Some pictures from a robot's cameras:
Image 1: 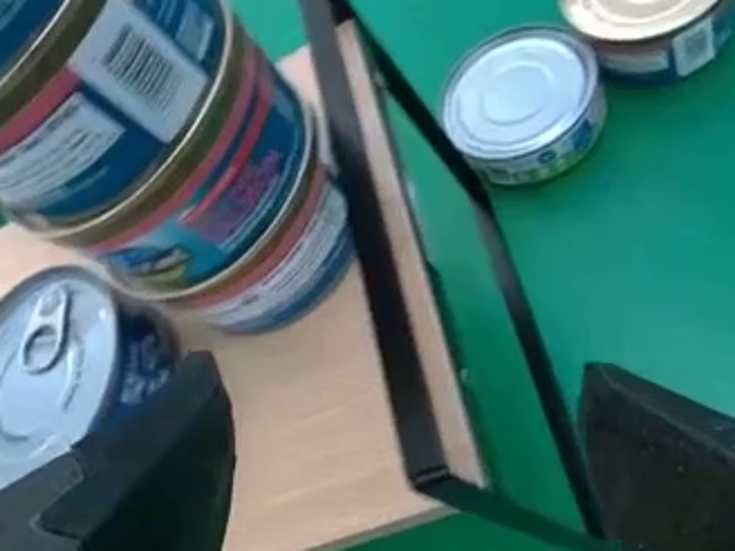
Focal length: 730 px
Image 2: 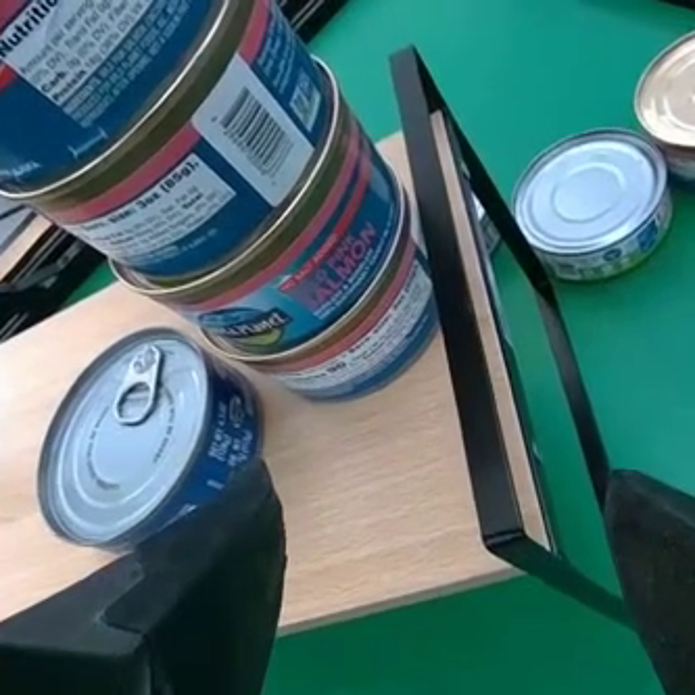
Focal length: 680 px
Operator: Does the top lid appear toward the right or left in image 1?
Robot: Right.
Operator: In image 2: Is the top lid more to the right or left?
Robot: Right.
